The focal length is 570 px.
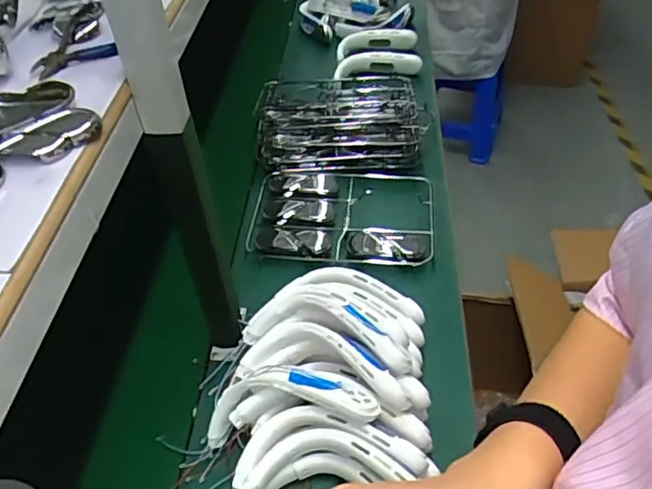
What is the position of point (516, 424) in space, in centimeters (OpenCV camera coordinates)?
(11.6, 11.0, 34.7)

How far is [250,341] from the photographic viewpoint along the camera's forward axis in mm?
817

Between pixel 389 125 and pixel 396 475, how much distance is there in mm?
786

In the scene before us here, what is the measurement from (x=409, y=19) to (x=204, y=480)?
1446 millimetres

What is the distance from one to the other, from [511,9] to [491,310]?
1389mm

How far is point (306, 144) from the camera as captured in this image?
1.22m

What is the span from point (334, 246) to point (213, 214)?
0.32 metres

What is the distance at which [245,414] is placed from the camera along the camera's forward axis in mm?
743

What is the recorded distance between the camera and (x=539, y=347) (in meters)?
1.37

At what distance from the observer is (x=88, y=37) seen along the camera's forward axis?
64.7cm

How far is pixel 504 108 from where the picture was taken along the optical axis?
2.76m

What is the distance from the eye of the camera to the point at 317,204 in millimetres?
1117

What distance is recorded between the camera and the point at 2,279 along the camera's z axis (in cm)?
38.9

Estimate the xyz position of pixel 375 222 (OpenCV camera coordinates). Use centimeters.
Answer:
(9.4, -4.1, 107.4)

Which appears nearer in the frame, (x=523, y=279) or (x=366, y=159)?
(x=366, y=159)

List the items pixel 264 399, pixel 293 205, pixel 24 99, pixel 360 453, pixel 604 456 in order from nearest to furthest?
pixel 604 456 < pixel 24 99 < pixel 360 453 < pixel 264 399 < pixel 293 205

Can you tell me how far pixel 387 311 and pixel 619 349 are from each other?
0.49 meters

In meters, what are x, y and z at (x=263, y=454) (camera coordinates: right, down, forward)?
(-0.076, 0.256, 0.694)

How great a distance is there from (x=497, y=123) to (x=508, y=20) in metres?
0.52

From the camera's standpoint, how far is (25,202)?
45.8 centimetres

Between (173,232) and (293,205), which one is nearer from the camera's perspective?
(173,232)

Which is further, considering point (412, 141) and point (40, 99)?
point (412, 141)

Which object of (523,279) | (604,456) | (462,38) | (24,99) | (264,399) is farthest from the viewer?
(462,38)
